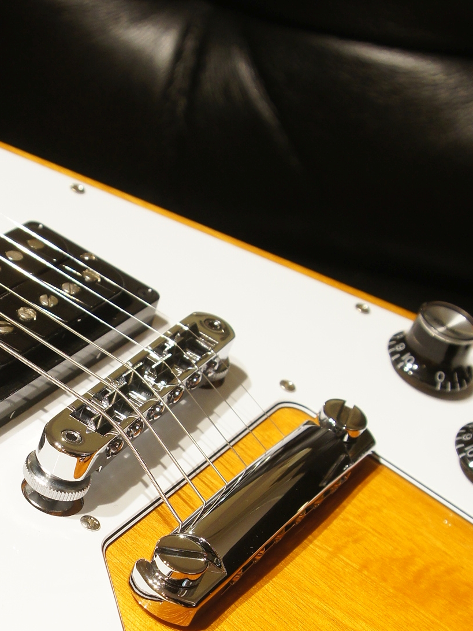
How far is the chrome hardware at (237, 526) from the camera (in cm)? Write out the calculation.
Edge pixels: (145, 609), (363, 412)
Physical size ≈ 7.0 cm
Size in pixels = √((363 − 145)² + (609 − 412)²) = 294 px
Focal length ≈ 1650 px
Distance = focal length × physical size / size in pixels = 1650 × 7.0 / 294 = 39.3 cm
